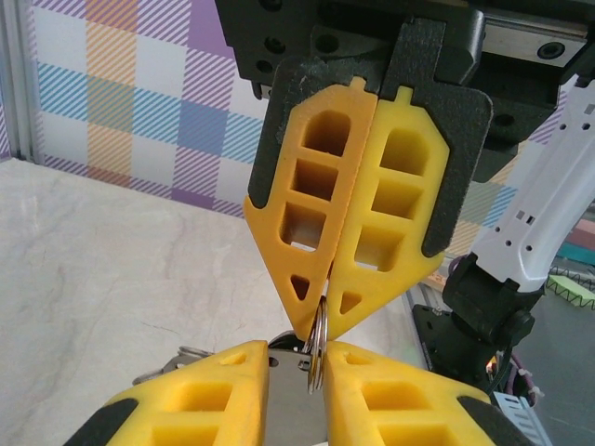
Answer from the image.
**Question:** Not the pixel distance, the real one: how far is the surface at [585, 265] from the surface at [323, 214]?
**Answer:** The distance from the surface at [585, 265] to the surface at [323, 214] is 98.2cm.

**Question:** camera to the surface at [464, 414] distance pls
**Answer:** The camera depth at the surface at [464, 414] is 5.9cm.

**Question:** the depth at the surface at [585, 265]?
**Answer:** The estimated depth of the surface at [585, 265] from the camera is 81.4cm.

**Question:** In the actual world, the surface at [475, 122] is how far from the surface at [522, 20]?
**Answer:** The surface at [522, 20] lies at a distance from the surface at [475, 122] of about 3.4cm.

